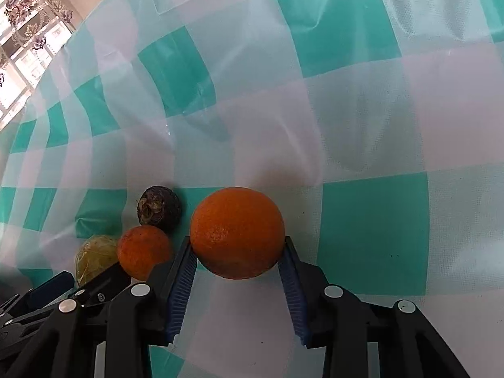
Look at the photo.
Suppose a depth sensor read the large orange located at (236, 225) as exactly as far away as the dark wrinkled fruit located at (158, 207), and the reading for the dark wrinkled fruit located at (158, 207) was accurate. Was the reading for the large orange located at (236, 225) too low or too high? Too high
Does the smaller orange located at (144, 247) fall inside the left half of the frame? Yes
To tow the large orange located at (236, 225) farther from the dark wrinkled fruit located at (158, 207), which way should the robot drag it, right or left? Right
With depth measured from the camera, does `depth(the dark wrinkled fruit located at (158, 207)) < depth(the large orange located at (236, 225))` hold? No
